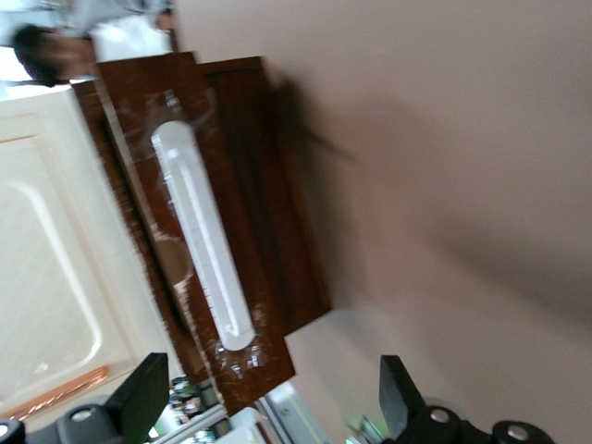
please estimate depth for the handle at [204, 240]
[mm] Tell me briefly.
About 308 mm from the camera.
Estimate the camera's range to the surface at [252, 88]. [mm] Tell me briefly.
Maybe 438 mm.
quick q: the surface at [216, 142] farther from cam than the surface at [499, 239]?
yes
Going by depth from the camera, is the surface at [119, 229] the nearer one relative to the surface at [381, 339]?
yes
